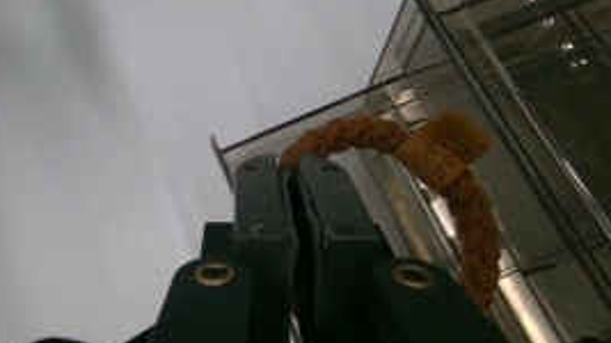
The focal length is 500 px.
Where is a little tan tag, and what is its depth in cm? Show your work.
Pixel: (442, 147)
Endpoints: (415, 174), (470, 119)
Size in the image = sqrt((470 - 415)**2 + (174 - 119)**2) = 78 px
Actual size ~ 1.3 cm
Depth = focal length * actual size / size in the image = 500 * 1.3 / 78 = 8.3 cm
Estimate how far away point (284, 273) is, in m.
0.07
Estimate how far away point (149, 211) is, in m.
0.23
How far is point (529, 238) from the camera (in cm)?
13.4
